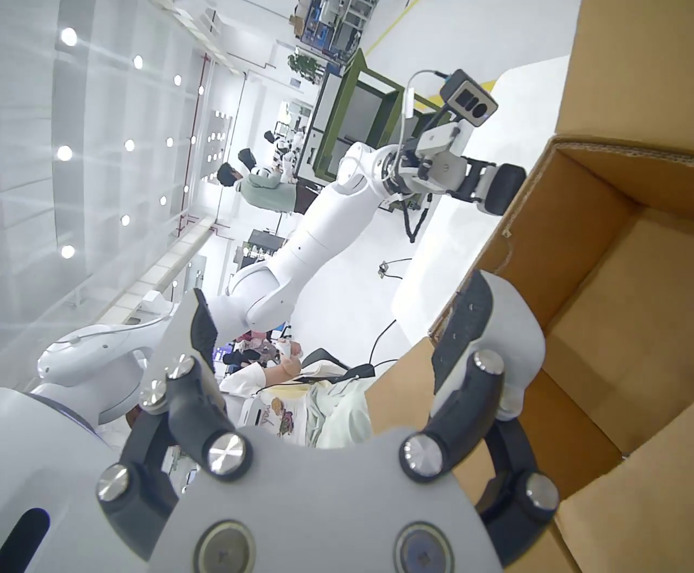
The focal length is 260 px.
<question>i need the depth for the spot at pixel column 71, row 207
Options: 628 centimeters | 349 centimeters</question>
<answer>349 centimeters</answer>
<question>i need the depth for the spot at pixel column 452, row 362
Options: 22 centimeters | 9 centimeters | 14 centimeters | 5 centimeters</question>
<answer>9 centimeters</answer>
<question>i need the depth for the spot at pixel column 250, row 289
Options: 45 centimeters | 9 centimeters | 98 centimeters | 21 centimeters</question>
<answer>45 centimeters</answer>
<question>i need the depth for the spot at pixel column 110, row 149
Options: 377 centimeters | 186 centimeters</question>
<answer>377 centimeters</answer>
